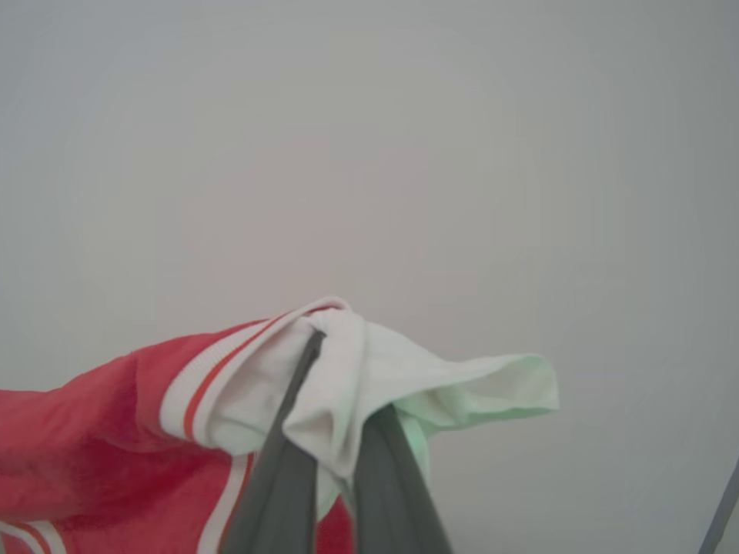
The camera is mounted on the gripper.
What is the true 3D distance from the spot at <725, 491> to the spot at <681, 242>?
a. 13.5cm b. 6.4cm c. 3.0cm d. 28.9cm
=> d.
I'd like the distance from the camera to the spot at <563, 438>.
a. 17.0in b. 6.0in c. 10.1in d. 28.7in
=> a.
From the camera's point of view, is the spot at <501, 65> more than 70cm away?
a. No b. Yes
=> a.
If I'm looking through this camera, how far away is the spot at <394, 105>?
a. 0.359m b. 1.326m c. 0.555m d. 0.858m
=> a.
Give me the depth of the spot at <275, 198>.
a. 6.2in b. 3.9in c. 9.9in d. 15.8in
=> d.
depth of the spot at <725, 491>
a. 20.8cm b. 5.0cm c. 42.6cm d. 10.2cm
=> c.
